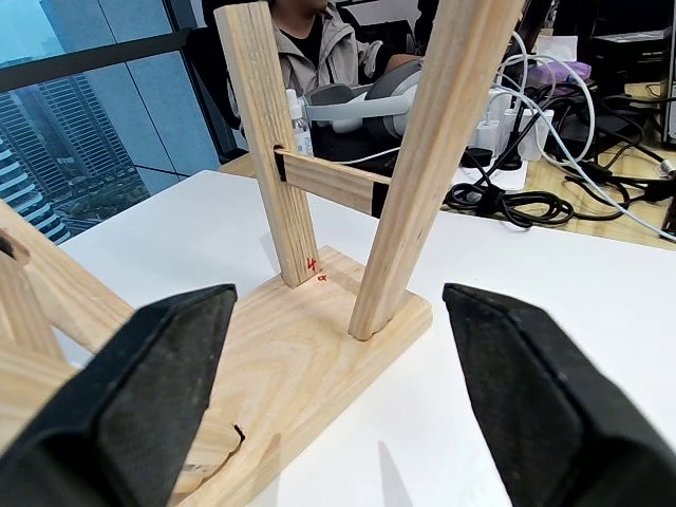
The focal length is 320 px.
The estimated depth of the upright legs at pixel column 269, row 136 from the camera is 228 mm.
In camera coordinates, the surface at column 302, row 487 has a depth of 195 mm.
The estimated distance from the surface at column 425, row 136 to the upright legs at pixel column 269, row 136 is 129 mm.
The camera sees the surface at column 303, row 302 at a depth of 283 mm.
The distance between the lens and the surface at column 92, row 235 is 494 mm.
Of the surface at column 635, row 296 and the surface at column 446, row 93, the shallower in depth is the surface at column 446, row 93.
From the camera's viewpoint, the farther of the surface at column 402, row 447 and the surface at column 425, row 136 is the surface at column 402, row 447.
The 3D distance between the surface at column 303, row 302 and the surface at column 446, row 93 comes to 197 mm.
